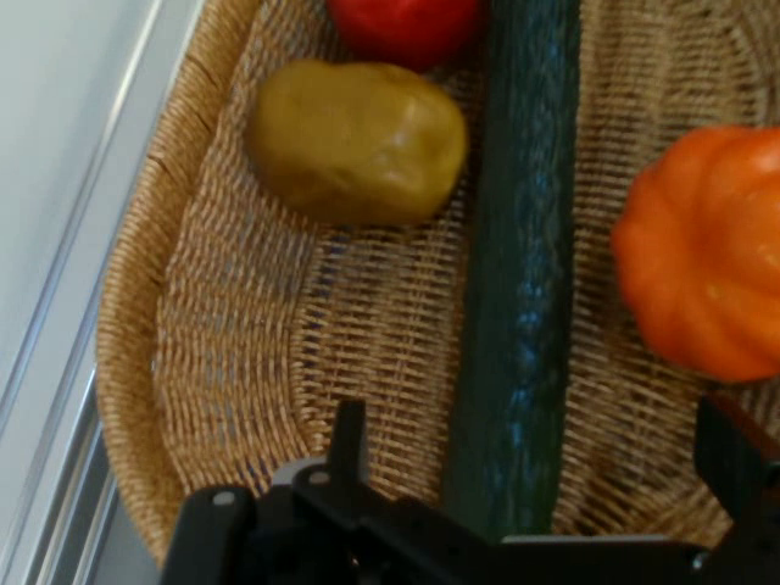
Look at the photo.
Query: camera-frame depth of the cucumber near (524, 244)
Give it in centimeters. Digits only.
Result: 25.4
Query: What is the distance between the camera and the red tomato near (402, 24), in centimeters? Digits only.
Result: 28.8
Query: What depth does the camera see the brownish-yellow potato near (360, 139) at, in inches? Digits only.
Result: 10.8
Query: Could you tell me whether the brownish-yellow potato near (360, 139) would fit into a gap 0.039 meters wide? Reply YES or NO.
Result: NO
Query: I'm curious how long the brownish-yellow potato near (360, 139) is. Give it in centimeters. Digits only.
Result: 8.9
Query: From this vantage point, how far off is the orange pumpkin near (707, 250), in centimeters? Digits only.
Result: 22.2
